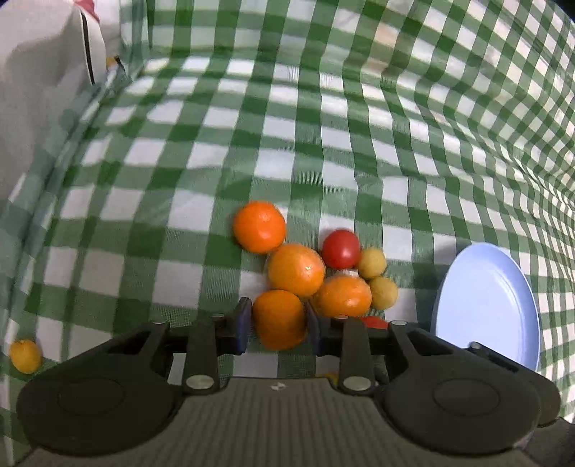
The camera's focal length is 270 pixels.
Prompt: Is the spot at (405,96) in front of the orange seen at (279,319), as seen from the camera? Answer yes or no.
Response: No.

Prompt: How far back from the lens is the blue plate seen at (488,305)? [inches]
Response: I'd estimate 8 in.

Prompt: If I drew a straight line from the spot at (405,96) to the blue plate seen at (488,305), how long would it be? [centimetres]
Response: roughly 30 cm

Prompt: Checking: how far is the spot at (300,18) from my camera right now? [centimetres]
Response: It's 25 cm away.

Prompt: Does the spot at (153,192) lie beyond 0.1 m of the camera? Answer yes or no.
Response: Yes.

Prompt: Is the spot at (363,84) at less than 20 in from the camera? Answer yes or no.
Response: Yes.

